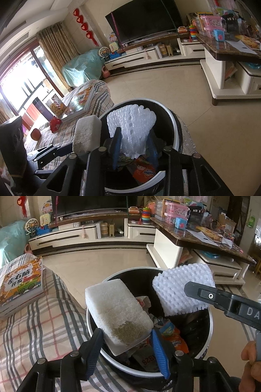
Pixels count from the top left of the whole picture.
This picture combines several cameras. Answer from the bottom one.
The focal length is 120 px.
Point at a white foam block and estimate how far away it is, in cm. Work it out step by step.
Location: (115, 307)
Edge pixels: (96, 325), (138, 301)
Size in the image = sqrt((138 - 96)^2 + (325 - 301)^2) = 48 px
Actual size: about 5.0 cm
Distance = focal length * actual size / size in the image = 120 * 5.0 / 48 = 12.5 cm
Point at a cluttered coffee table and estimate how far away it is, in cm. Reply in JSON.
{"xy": [193, 239], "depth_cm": 62.6}
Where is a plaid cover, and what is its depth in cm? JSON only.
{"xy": [28, 342], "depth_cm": 14.0}
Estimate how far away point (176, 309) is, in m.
0.15
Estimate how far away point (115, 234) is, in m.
1.42
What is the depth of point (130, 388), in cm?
11.5
